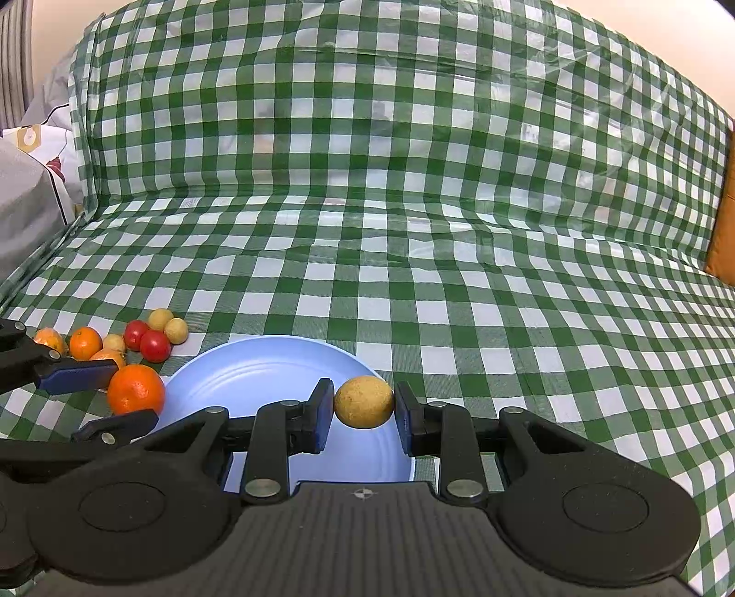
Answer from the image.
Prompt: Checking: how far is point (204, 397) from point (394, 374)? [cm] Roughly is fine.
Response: 17

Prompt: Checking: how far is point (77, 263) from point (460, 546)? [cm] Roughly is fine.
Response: 57

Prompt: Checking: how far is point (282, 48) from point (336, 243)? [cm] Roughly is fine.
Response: 33

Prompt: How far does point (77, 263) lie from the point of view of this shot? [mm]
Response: 377

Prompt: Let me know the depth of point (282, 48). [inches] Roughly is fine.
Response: 16

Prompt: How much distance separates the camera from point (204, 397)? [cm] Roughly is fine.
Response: 26

